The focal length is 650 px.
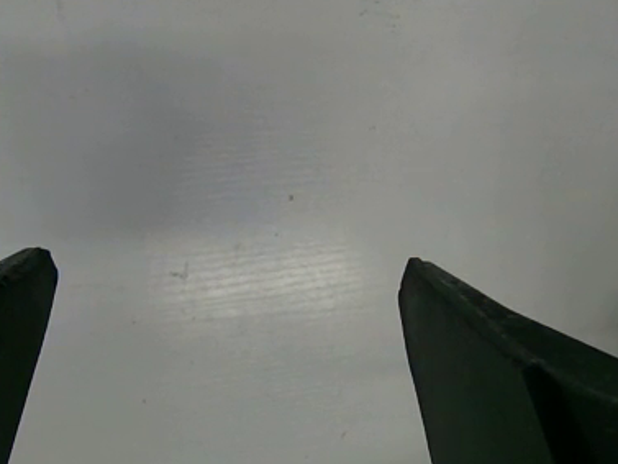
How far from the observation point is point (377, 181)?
39.0cm

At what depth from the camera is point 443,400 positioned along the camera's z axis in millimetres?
121

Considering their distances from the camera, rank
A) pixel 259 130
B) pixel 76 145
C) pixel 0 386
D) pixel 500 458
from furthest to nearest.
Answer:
pixel 259 130, pixel 76 145, pixel 0 386, pixel 500 458

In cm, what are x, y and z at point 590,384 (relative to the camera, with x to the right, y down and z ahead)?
(3.3, 1.8, 7.9)

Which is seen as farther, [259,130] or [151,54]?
[259,130]

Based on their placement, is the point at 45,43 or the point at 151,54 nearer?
the point at 45,43

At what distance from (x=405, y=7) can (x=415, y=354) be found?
270 millimetres

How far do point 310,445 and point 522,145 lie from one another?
0.243m

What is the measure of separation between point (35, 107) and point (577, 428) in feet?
0.890

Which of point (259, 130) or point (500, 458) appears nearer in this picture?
point (500, 458)

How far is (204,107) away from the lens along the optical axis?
322 mm

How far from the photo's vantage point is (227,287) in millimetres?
363

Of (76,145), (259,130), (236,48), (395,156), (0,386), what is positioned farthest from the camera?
(395,156)

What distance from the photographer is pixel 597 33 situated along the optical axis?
1.448ft

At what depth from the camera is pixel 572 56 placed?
43.7 centimetres

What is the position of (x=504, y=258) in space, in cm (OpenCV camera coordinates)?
(13.6, 1.8, 46.6)

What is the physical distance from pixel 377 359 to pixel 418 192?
11.6cm

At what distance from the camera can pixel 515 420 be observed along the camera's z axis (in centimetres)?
8.9

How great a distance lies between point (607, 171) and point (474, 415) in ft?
1.435

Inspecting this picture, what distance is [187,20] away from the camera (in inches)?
11.95

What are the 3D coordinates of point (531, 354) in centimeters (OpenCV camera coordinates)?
(3.0, 1.6, 9.1)

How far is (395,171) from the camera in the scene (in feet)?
1.295

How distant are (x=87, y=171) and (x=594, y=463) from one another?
0.276 metres
